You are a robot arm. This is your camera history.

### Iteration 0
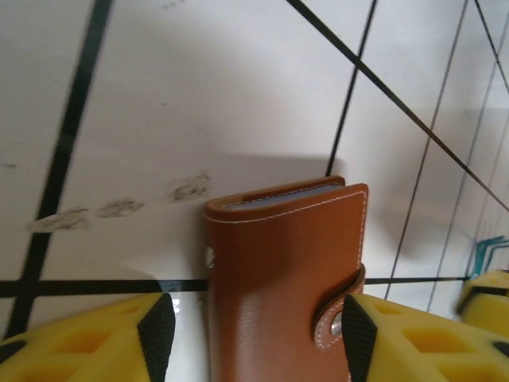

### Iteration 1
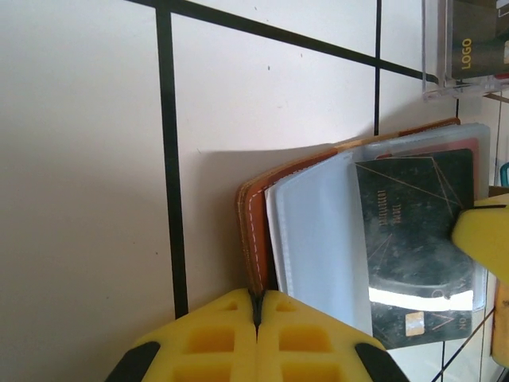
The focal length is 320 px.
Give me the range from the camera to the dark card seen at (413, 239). 0.132 m
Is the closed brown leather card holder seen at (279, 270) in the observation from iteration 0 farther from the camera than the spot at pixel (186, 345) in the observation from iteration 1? Yes
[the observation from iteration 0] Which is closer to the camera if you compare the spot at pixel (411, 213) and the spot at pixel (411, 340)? The spot at pixel (411, 340)
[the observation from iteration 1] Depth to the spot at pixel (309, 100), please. 0.112 m
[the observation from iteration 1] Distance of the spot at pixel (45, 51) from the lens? 0.062 m
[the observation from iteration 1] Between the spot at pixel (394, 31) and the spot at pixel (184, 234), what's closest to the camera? The spot at pixel (184, 234)
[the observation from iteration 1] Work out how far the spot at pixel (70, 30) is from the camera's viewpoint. 0.064 m
